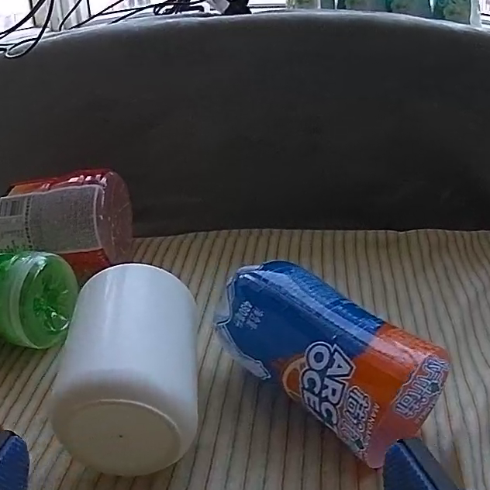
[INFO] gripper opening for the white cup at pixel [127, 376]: 6.6 centimeters.
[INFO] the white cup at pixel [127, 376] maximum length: 11.4 centimeters.
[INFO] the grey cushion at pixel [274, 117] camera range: 41.0 centimeters.
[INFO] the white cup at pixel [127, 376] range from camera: 20.1 centimeters.
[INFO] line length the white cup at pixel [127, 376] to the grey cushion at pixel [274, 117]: 30.8 centimeters.
